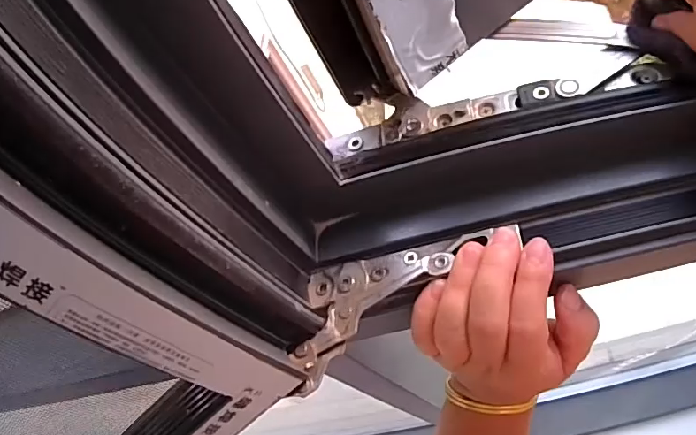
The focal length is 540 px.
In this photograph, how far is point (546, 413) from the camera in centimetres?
92.1

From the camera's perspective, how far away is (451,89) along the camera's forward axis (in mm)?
568

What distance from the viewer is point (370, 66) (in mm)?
303

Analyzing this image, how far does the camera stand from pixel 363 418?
999mm

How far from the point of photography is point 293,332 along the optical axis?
0.27m

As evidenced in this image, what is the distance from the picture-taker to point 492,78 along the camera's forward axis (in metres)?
0.57

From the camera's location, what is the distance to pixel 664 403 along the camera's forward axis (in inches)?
33.21

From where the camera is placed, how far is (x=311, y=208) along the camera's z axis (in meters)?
0.32

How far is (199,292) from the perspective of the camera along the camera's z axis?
0.22m
